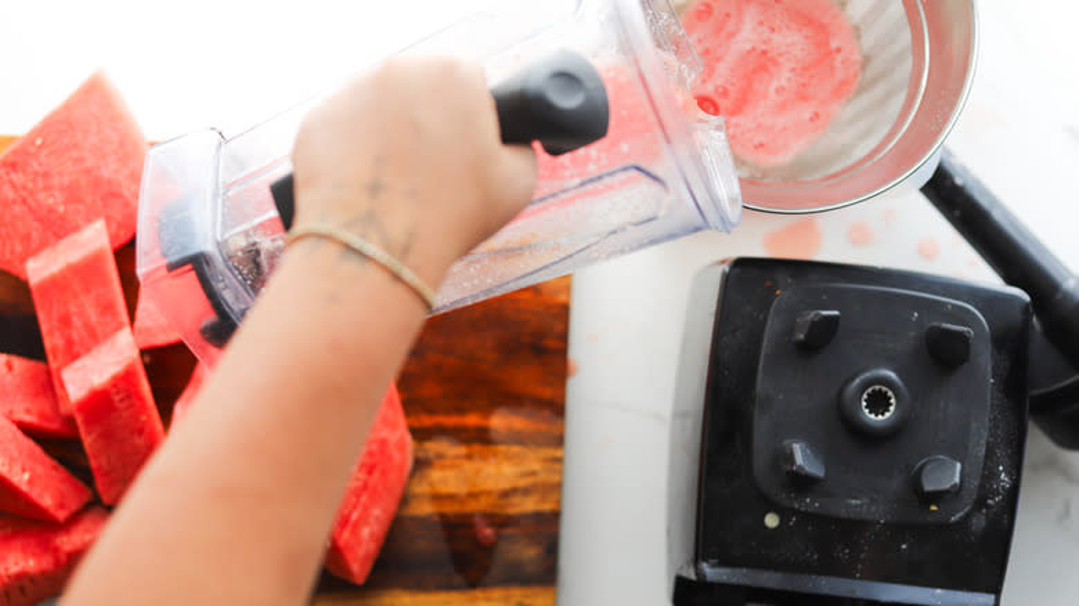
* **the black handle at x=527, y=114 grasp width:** 3.3 centimetres.
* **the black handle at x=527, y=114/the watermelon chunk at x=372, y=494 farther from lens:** The watermelon chunk.
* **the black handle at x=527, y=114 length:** 13.6 centimetres.
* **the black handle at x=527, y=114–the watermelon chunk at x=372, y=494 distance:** 32.7 centimetres.
